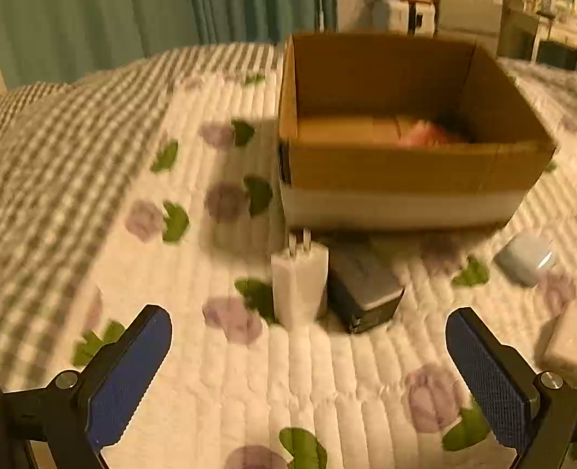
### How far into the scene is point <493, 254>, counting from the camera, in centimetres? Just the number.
27.1

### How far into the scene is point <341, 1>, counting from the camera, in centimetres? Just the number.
172.1

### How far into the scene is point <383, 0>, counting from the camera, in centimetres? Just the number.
143.0

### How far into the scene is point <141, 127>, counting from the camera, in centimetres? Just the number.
33.5

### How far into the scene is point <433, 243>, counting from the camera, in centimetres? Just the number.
28.6

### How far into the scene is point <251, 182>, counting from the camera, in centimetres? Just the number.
32.8

